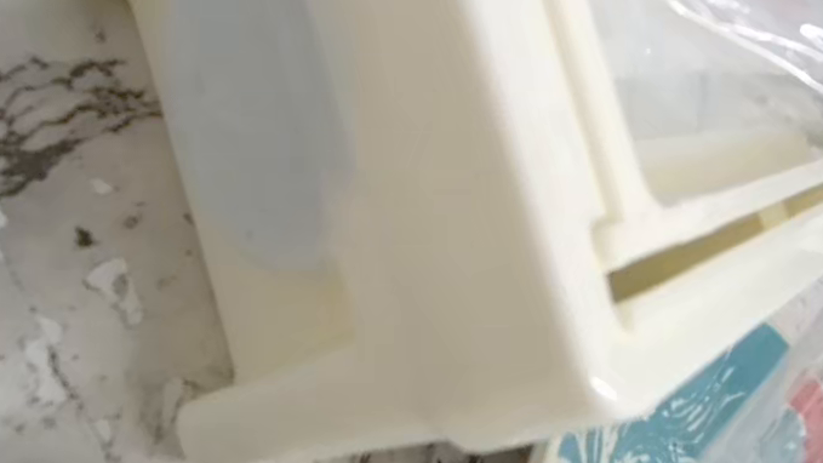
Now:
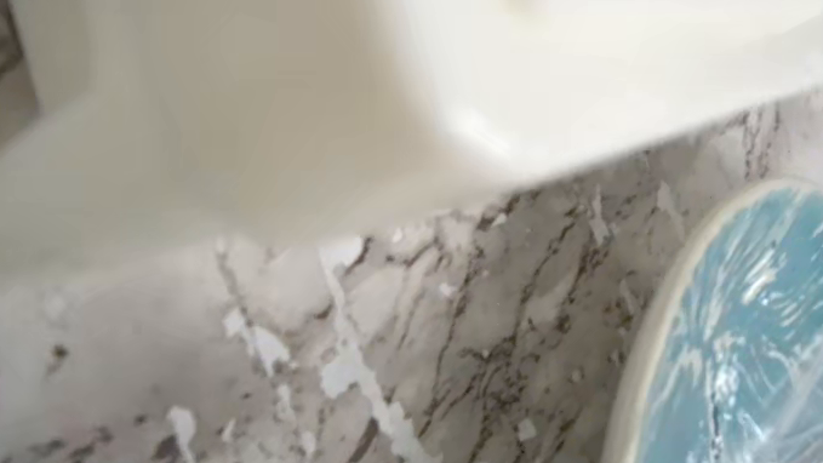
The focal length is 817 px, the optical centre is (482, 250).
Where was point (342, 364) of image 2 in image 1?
out of view
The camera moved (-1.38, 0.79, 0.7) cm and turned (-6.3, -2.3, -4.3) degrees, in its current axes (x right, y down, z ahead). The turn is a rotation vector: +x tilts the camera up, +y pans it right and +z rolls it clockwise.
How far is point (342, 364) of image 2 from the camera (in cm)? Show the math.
In image 1: out of view, so can't triangulate
Depth ≈ 12.5 cm
